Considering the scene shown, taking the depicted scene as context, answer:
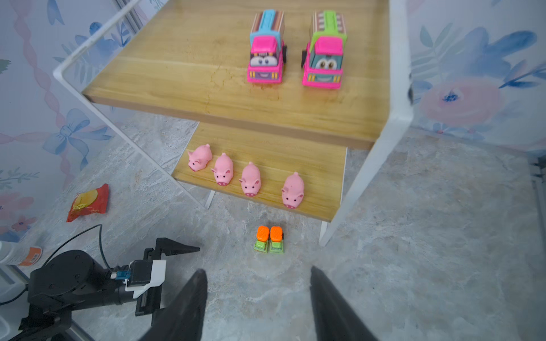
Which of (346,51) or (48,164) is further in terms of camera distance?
(48,164)

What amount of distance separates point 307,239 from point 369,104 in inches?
13.37

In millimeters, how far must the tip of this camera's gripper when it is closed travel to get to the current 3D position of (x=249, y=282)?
350

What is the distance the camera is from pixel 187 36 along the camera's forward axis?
22.5 cm

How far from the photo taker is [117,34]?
25.30 inches

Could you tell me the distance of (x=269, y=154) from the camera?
341 millimetres

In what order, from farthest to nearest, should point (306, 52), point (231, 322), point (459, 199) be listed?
point (459, 199) > point (231, 322) > point (306, 52)

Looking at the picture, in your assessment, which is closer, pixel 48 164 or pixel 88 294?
pixel 88 294

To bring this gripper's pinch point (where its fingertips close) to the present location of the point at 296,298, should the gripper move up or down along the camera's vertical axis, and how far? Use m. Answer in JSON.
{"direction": "down", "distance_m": 0.188}

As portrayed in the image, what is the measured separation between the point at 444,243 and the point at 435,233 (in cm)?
2.1

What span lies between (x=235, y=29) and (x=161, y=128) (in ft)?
1.703

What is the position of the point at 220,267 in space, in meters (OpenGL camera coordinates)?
(-0.082, -0.202, -0.420)

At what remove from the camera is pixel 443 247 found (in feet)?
1.252

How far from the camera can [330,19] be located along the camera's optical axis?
144mm

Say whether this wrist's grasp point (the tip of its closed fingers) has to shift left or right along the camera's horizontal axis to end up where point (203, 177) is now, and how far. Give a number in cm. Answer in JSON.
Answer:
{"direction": "left", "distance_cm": 9.5}

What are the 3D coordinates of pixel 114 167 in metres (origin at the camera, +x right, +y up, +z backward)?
(-0.442, 0.007, -0.589)

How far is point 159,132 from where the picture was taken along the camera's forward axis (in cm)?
63.2

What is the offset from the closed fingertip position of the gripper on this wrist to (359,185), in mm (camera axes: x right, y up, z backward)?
(89, 37, -73)

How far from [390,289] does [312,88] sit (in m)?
0.400

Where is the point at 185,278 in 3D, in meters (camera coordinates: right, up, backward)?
(-0.159, -0.224, -0.418)

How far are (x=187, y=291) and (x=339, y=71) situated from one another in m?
0.158

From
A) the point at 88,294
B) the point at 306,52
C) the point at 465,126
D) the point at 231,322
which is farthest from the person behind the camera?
the point at 465,126

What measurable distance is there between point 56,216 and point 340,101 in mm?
755

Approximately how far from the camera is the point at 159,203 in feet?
1.676

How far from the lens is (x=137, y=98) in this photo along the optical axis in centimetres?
18.2

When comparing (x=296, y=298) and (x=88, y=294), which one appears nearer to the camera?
(x=88, y=294)

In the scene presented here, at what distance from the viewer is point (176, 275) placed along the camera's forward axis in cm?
42.3
